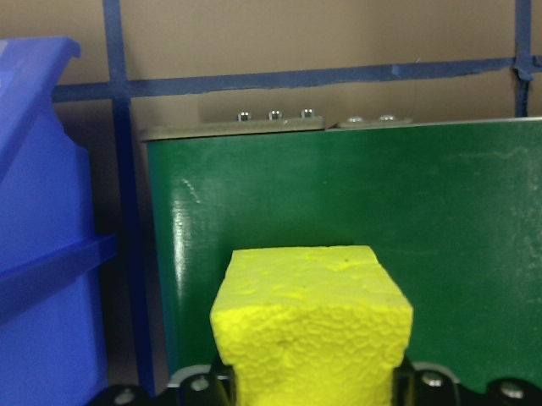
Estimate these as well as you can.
1. I'm trying to tell which is farther from the camera, the spot at (515, 214) or the spot at (381, 380).
I think the spot at (515, 214).
2. How far does the camera sit from the spot at (184, 322) in cm?
17.5 centimeters from the camera.
3. Answer this for the image: the spot at (84, 319) closer to the camera than the spot at (277, 278)? Answer yes or no.
no
4. How far does the camera sit from the spot at (11, 339) in cm?
Estimated at 14.4 centimeters.
